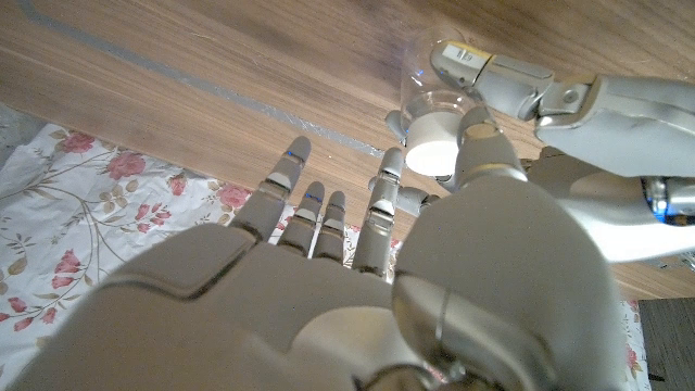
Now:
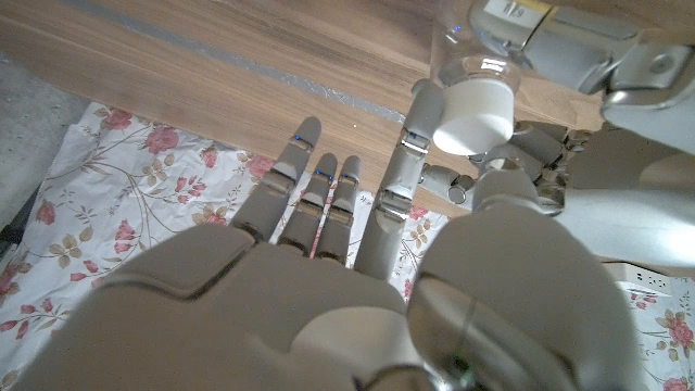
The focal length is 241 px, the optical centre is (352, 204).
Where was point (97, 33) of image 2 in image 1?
[72, 55]
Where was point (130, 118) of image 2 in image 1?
[92, 142]
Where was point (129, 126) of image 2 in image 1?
[90, 150]
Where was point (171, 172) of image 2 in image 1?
[132, 198]
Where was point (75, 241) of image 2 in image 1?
[2, 274]
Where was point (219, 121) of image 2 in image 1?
[193, 148]
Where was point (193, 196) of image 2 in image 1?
[156, 224]
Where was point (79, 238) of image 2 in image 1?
[8, 270]
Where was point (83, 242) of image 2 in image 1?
[11, 276]
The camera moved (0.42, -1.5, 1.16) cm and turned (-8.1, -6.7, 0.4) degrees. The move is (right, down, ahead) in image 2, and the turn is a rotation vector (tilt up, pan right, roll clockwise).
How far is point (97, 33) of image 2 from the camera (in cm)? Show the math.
In image 1: (72, 55)
Lens distortion: small, but non-square pixels can throw off triangulation
Estimated depth ≈ 30.4 cm
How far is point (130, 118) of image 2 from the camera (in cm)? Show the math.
In image 1: (92, 142)
Lens distortion: small, but non-square pixels can throw off triangulation
Estimated depth ≈ 48.8 cm
